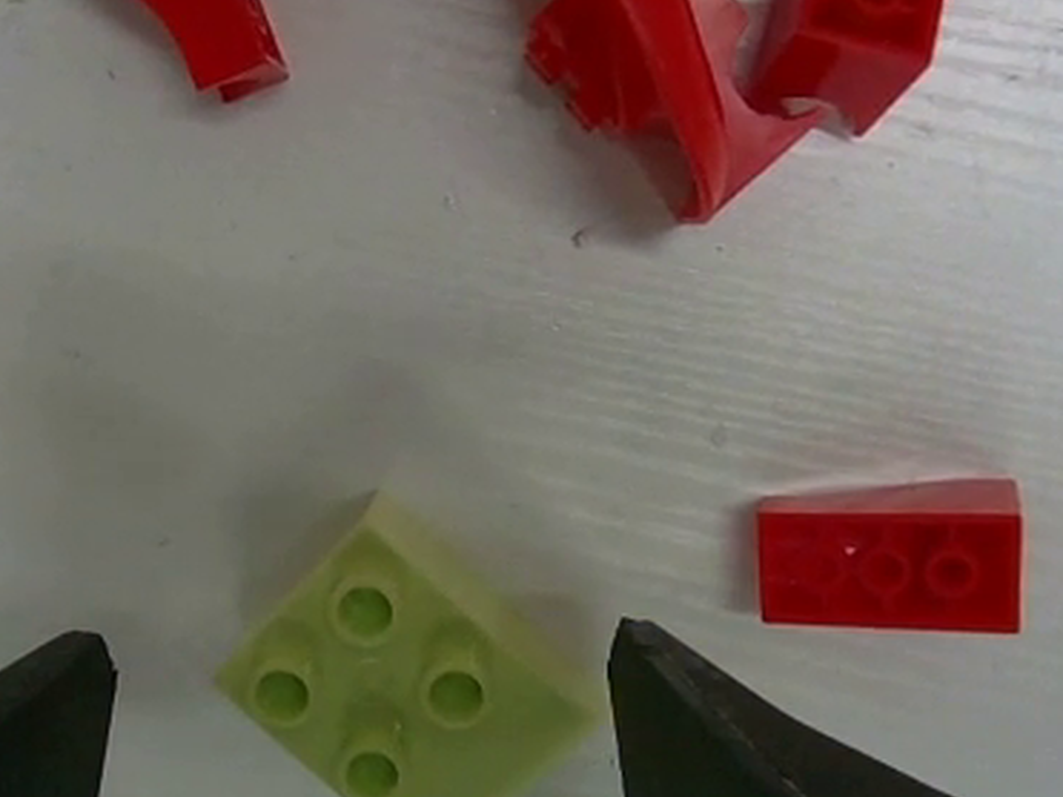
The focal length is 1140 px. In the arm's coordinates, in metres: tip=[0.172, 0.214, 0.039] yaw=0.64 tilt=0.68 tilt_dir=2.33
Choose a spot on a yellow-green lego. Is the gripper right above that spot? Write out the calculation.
Yellow-green lego: at (414, 695)
Where the gripper would land: (358, 650)
Offset right in the picture ≈ 0.007 m
Offset up in the picture ≈ -0.005 m
Picture right, in the arm's axes = (cos(yaw), sin(yaw)) = (cos(0.64), sin(0.64)) = (0.802, 0.597)
Picture up, in the arm's axes = (-sin(yaw), cos(yaw)) = (-0.597, 0.802)
Move = offset right × picture right + offset up × picture up = 0.007 × (0.802, 0.597) + (-0.005) × (-0.597, 0.802) = (0.009, 0.000) m
Target = tip + move = (0.172, 0.214) + (0.009, 0.000) = (0.181, 0.214) m
Distance to move = √(0.009² + 0.000²) = 0.009 m
Lined up (within 0.02 m)? 0.009 < 0.02, so yes
